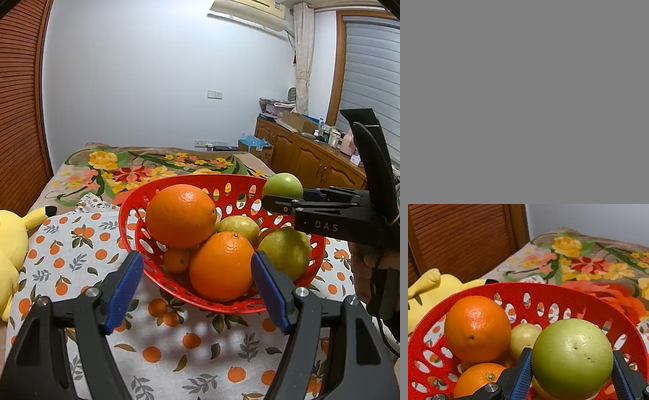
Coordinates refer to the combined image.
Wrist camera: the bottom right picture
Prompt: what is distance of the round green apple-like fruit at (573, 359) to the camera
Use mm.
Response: 84 mm.

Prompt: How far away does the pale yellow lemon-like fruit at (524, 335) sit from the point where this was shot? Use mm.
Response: 211 mm.

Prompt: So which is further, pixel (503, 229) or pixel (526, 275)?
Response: Pixel (503, 229).

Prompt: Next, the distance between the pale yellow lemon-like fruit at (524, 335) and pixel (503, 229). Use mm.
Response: 1140 mm.

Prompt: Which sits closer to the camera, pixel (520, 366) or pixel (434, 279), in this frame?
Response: Pixel (520, 366).

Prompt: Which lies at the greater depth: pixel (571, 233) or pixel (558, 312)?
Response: Pixel (571, 233).

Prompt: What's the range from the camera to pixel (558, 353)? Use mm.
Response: 89 mm.

